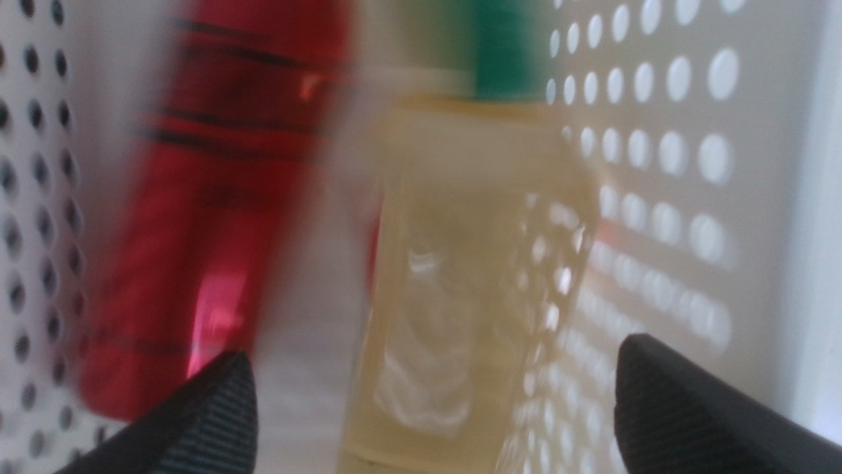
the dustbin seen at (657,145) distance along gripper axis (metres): 0.116
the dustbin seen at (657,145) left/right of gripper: right
